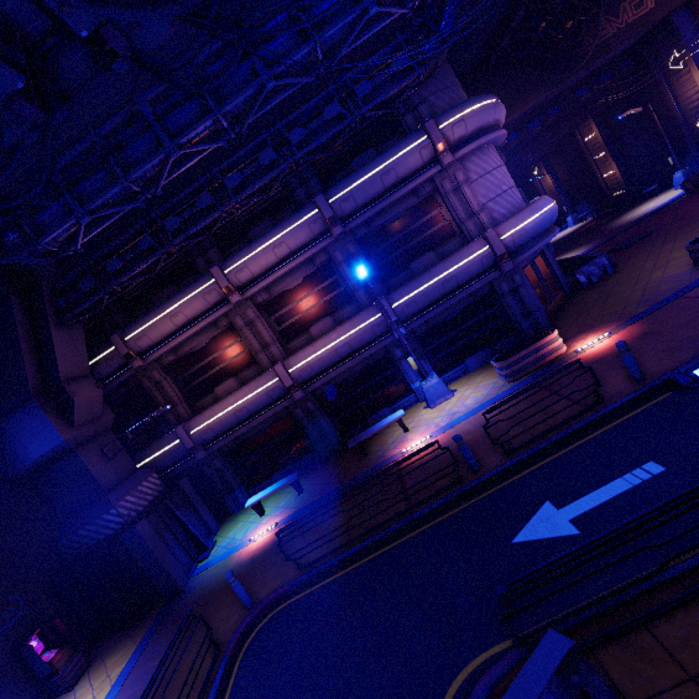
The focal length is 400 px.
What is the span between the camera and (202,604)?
1141 cm

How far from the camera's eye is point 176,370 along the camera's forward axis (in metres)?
17.5

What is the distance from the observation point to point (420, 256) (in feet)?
55.1

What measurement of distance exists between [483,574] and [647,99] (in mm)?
34284

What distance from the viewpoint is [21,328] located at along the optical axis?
12.8 metres

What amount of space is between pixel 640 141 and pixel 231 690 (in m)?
39.3

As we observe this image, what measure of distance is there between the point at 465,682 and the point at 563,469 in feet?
15.5

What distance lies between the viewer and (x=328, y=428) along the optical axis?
17292 millimetres

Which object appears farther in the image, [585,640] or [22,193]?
[22,193]

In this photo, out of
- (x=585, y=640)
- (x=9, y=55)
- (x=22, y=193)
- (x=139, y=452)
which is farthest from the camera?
(x=139, y=452)

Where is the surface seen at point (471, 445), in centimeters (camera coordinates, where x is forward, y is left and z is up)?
(1119, -344, -275)

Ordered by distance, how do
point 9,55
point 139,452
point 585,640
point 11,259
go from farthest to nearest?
point 139,452 → point 11,259 → point 9,55 → point 585,640

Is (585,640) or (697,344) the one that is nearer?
(585,640)

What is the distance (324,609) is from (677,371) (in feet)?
31.1

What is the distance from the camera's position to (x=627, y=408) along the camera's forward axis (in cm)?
919

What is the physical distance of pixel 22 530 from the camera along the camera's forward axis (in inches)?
521

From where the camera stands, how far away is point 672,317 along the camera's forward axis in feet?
38.1

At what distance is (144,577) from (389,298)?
530 inches

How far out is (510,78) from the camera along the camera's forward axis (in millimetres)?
23088

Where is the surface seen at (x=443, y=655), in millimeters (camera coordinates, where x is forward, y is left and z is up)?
(6021, -1457, -4773)

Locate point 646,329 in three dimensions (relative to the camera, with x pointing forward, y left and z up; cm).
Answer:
(1180, -857, 54)

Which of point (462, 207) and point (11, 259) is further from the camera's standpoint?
point (462, 207)

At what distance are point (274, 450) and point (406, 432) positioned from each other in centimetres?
654
